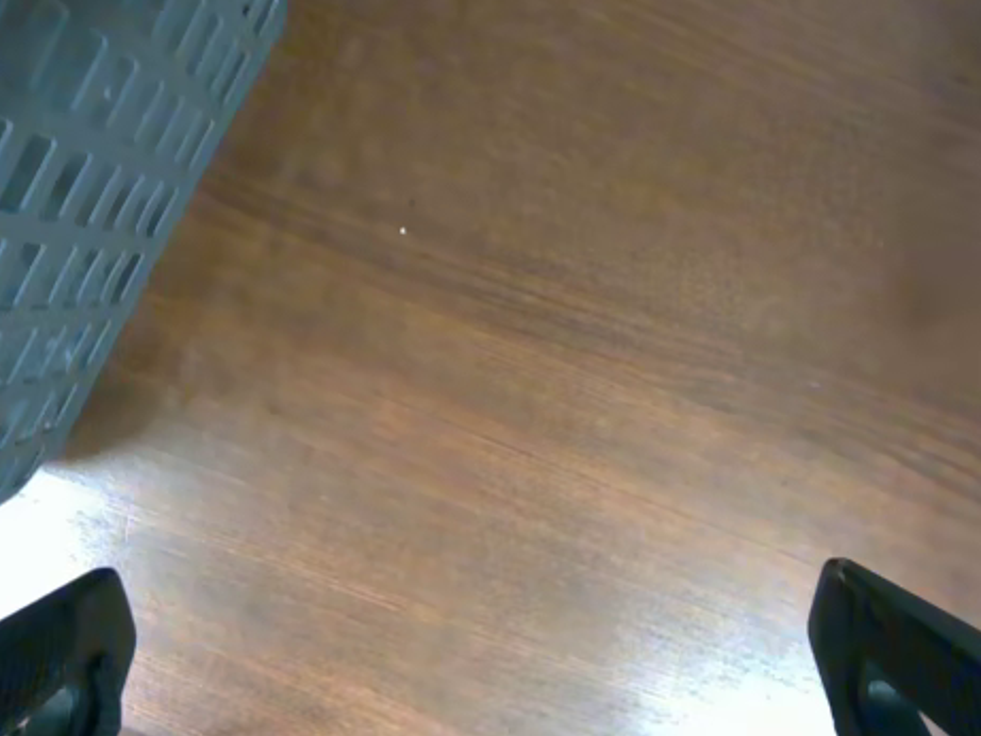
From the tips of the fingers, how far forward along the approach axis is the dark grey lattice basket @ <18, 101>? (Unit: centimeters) 14.1 centimeters
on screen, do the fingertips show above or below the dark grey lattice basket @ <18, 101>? below
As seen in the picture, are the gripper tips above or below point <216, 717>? above
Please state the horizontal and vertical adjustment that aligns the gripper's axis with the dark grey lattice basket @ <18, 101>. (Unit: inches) 5.2 inches to the left and 2.0 inches up
